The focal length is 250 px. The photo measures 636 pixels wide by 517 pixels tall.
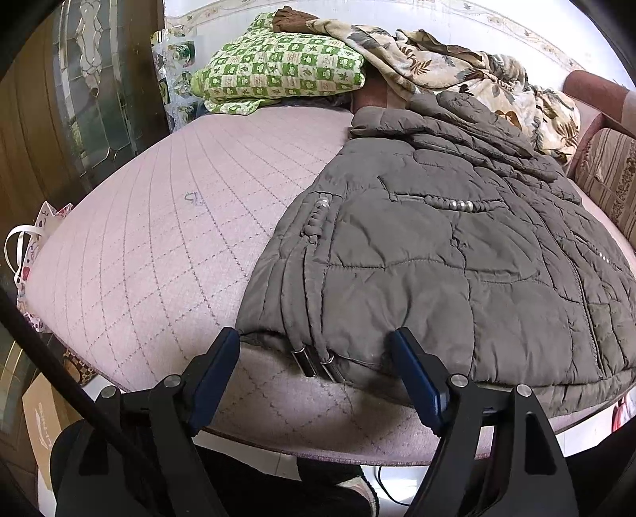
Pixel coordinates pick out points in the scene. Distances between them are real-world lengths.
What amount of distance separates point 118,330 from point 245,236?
0.449 ft

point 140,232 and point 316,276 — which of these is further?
point 140,232

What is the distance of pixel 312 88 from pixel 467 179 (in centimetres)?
52.0

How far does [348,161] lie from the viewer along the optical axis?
0.807ft

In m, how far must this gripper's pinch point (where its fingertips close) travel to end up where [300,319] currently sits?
0.020

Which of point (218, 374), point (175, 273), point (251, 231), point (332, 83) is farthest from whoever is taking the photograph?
point (332, 83)

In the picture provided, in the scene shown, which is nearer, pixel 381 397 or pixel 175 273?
pixel 381 397

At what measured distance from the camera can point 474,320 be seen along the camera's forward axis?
10.6 centimetres

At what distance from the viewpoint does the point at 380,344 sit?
0.108 meters

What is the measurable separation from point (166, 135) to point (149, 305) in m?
1.041

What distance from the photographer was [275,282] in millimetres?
129

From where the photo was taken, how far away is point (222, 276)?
0.560ft

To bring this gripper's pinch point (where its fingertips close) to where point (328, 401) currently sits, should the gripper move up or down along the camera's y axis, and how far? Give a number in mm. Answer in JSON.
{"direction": "down", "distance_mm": 41}

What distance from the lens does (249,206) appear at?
0.232 metres

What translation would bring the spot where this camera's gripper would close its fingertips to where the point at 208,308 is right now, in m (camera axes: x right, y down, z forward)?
(-0.074, -0.006, 0.024)

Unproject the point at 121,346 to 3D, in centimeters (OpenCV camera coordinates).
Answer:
(-14.8, 6.1, 13.4)

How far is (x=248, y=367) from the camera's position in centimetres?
13.3

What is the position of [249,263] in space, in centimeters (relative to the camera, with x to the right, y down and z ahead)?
(-5.0, -0.2, 17.9)

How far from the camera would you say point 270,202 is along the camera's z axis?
237mm

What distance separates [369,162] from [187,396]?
25.8 cm

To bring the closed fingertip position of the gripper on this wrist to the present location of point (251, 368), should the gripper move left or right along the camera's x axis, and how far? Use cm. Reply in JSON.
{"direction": "left", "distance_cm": 3.9}

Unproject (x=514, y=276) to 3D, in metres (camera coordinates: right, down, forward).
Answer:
(0.131, 0.007, 0.124)

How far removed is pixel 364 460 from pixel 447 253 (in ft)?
0.448

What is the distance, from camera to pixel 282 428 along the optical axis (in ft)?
0.374

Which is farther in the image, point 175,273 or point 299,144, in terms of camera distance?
point 299,144

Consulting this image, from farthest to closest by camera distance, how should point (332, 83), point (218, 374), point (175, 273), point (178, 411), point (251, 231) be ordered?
point (332, 83), point (251, 231), point (175, 273), point (218, 374), point (178, 411)

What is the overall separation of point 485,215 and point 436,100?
1.179 ft
